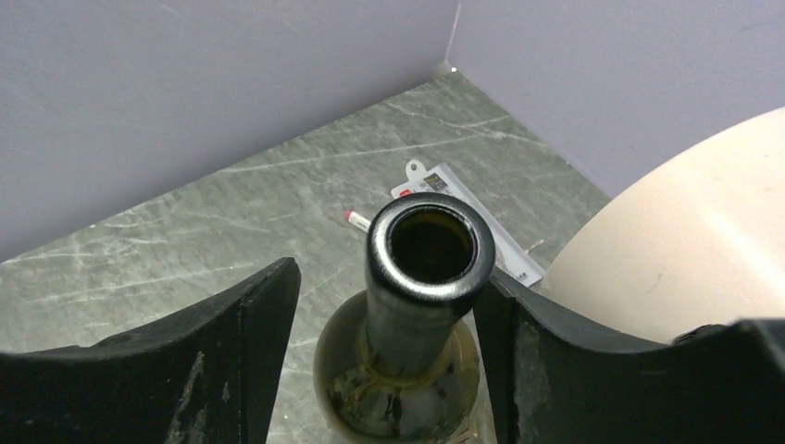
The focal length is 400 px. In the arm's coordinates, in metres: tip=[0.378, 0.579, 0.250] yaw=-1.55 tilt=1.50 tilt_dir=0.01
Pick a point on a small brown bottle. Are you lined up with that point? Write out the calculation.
Small brown bottle: at (396, 363)
Going straight down, the gripper lands at: (368, 405)
Gap right in the picture ~ 0.005 m
Gap up in the picture ~ -0.034 m (as if seen from straight overhead; perspective puts the point's pixel above the landing spot)
Picture right, in the arm's axes = (cos(yaw), sin(yaw)) = (cos(-1.55), sin(-1.55)) = (0.021, -1.000)
Picture up, in the arm's axes = (-sin(yaw), cos(yaw)) = (1.000, 0.021)
Move = gap right * picture right + gap up * picture up = 0.005 * (0.021, -1.000) + (-0.034) * (1.000, 0.021) = (-0.034, -0.006) m
Goal = tip + move = (0.378, 0.579) + (-0.034, -0.006) = (0.344, 0.573) m
Distance to move = sqrt((-0.034)**2 + (-0.006)**2) = 0.035 m
Lined up (within 0.02 m)? 0.035 >= 0.02, so no
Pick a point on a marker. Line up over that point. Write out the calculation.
Marker: at (355, 217)
Going straight down, the gripper lands at: (368, 405)
Gap right in the picture ~ -0.022 m
Gap up in the picture ~ 0.184 m
Picture right, in the arm's axes = (cos(yaw), sin(yaw)) = (cos(-1.55), sin(-1.55)) = (0.021, -1.000)
Picture up, in the arm's axes = (-sin(yaw), cos(yaw)) = (1.000, 0.021)
Move = gap right * picture right + gap up * picture up = -0.022 * (0.021, -1.000) + 0.184 * (1.000, 0.021) = (0.184, 0.026) m
Goal = tip + move = (0.378, 0.579) + (0.184, 0.026) = (0.562, 0.605) m
Distance to move = sqrt(0.184**2 + 0.026**2) = 0.186 m
Lined up already (within 0.02 m)? 0.186 >= 0.02, so no
